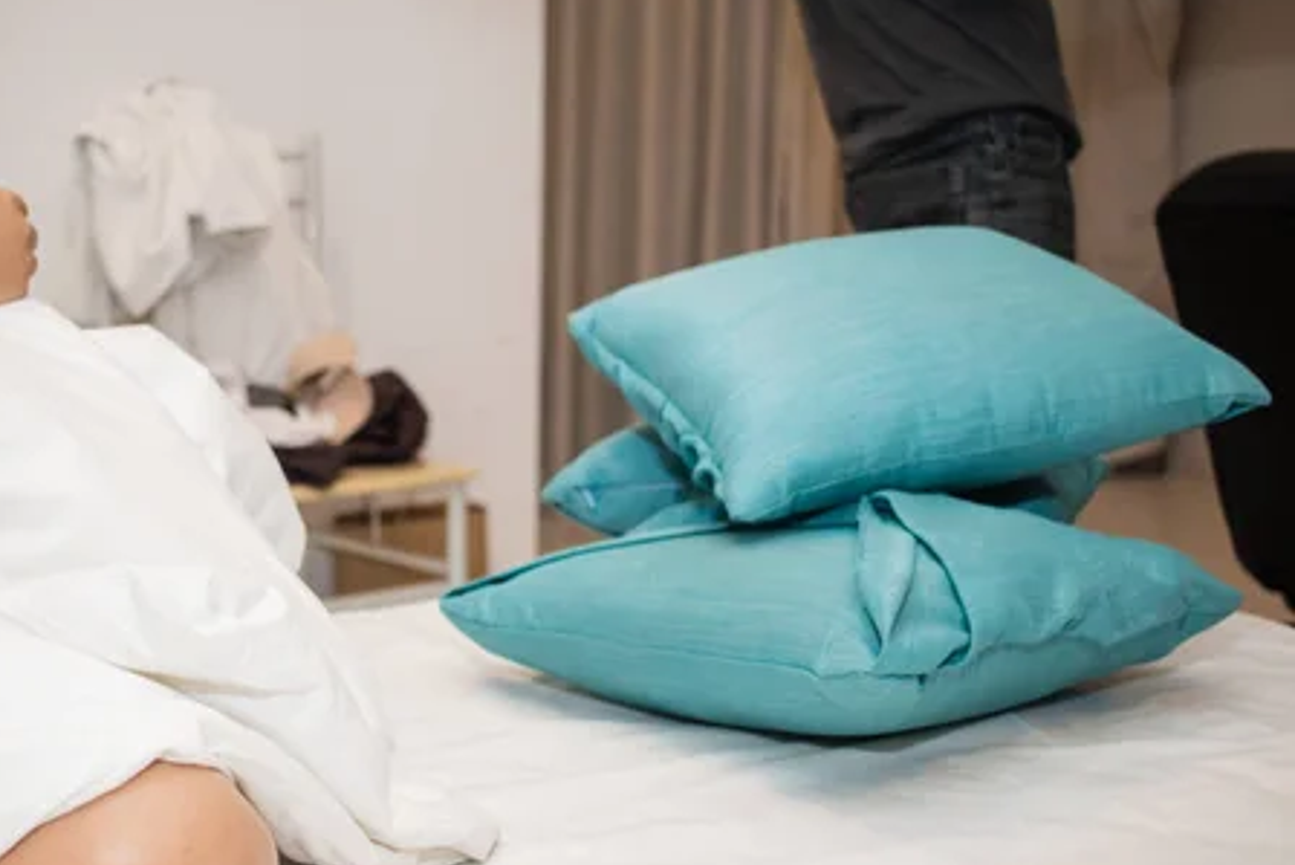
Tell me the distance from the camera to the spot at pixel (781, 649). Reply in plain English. Looking through the camera, the spot at pixel (781, 649) is about 1.8 meters away.
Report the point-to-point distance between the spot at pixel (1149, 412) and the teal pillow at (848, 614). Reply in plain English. The distance separating the spot at pixel (1149, 412) and the teal pillow at (848, 614) is roughly 0.3 meters.
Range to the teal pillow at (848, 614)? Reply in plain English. Looking through the camera, the teal pillow at (848, 614) is about 1.8 meters away.
